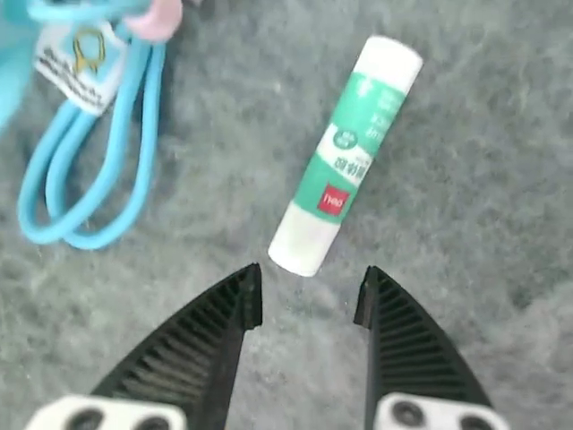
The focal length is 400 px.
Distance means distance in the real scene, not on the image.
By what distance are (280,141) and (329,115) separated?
0.065ft

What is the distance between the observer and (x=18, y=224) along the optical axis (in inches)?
6.15

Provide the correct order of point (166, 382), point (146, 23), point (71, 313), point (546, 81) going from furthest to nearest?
point (71, 313), point (546, 81), point (146, 23), point (166, 382)

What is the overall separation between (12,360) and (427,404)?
0.572 ft

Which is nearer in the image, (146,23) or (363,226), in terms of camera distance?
(146,23)

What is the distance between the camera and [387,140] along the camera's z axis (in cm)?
14.7

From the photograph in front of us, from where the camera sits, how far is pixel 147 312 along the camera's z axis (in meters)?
0.16

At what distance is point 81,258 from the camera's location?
15.9 cm

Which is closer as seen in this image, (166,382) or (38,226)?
(166,382)

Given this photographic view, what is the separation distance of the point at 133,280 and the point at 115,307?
15 mm

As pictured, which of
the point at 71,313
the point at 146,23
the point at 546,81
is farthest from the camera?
the point at 71,313

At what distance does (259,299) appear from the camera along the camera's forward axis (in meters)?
0.12

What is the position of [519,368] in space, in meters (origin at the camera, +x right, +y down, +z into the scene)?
(0.092, 0.063, 0.165)

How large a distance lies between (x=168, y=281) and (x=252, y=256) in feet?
0.12

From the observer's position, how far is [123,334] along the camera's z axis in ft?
0.55

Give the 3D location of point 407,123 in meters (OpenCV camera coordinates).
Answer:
(0.041, -0.033, 0.146)

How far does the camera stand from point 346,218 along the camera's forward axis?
0.15 metres

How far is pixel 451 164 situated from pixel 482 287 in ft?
0.17

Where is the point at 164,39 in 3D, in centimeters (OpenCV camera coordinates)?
(-4.2, -5.6, 12.8)

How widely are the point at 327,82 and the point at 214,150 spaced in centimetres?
4.8

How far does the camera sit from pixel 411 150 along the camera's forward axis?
0.15m

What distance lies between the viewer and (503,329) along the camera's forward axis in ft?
0.53
